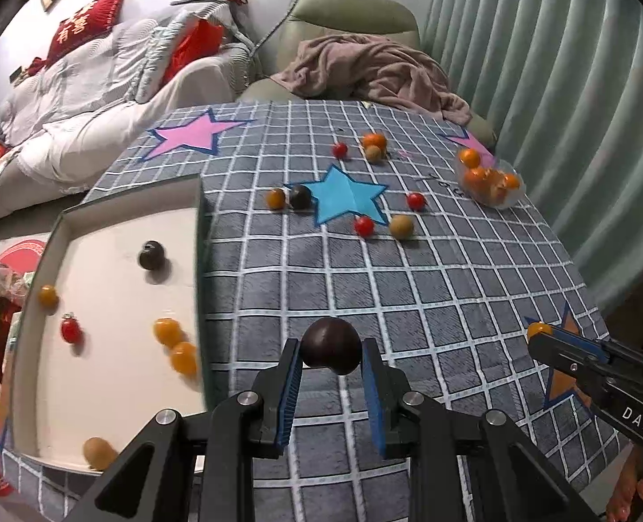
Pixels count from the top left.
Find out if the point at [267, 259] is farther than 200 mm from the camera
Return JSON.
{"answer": true}
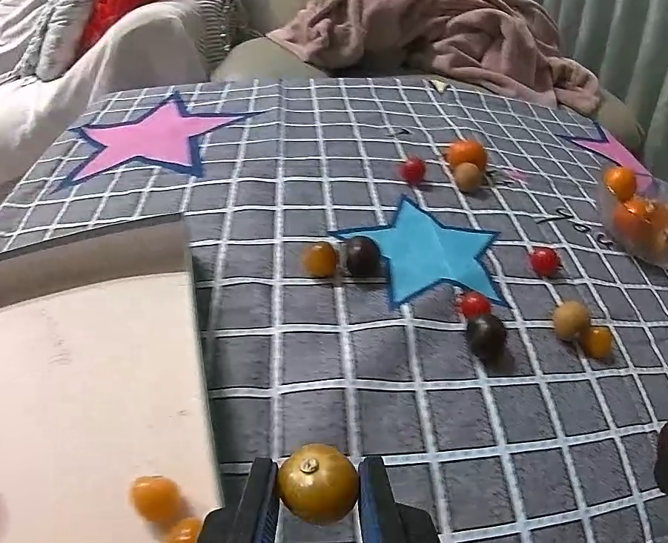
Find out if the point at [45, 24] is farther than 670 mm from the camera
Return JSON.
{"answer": true}
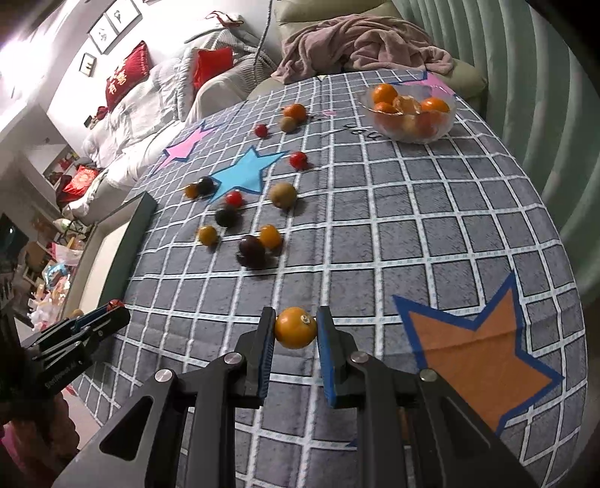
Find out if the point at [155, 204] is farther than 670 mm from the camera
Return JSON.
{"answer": false}
